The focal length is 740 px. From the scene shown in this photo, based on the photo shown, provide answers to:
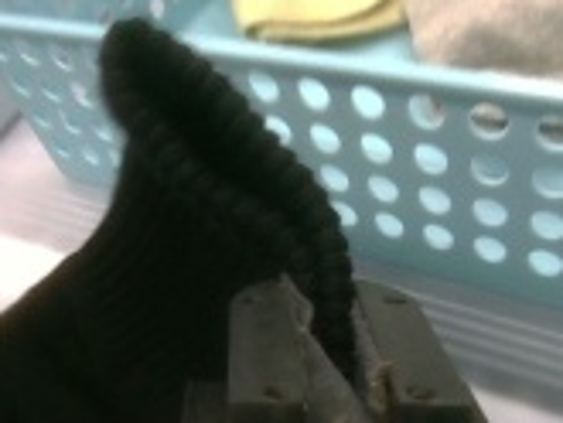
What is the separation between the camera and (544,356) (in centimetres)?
20.6

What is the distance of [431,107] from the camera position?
17.9cm

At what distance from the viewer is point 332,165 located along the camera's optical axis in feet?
0.70

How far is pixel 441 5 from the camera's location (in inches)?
11.47

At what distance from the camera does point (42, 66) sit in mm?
244

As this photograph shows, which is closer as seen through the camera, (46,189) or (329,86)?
(329,86)

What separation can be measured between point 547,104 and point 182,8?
0.743 feet

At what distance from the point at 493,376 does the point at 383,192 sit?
2.35 inches

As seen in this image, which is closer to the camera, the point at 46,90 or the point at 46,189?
the point at 46,90

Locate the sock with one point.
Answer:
(209, 138)

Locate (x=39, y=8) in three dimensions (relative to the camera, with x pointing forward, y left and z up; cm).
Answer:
(28.4, 9.2, 7.6)

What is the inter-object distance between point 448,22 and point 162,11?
133 mm

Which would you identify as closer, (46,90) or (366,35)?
(46,90)

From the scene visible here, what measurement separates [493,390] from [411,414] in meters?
0.14

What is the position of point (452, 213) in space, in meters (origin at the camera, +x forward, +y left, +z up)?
(0.204, -0.046, -0.001)

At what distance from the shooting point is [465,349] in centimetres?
21.3

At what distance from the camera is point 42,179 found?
1.010ft

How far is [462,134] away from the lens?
18.1 centimetres
